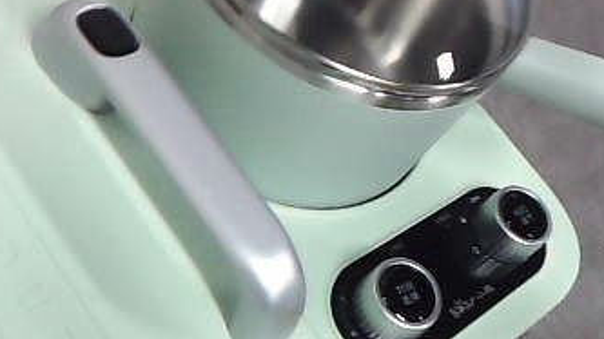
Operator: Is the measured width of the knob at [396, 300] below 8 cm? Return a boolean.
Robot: true
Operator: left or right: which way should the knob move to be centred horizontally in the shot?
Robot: left
